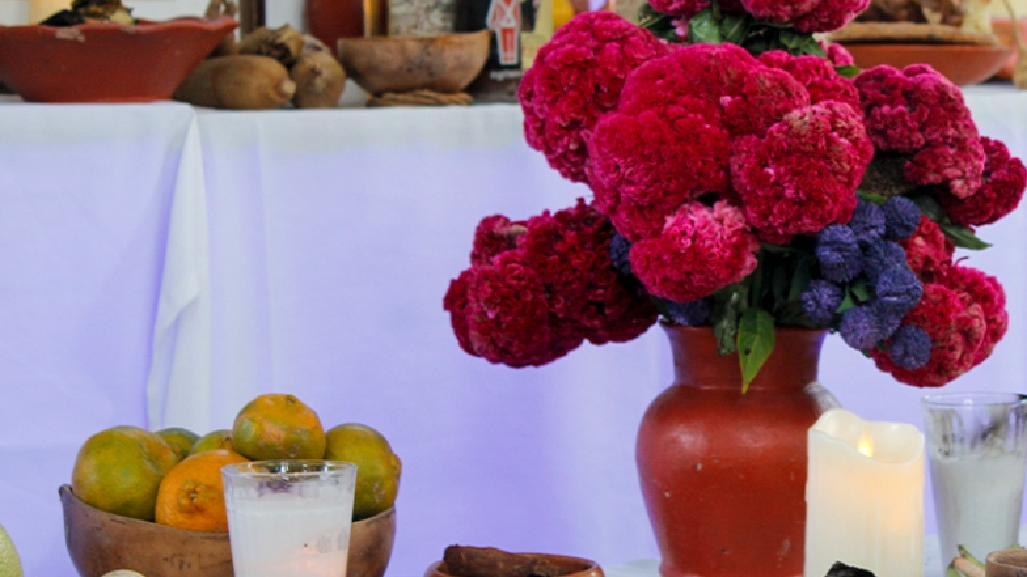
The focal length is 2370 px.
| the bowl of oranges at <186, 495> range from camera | 147 centimeters |
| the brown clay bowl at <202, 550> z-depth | 147 centimeters |
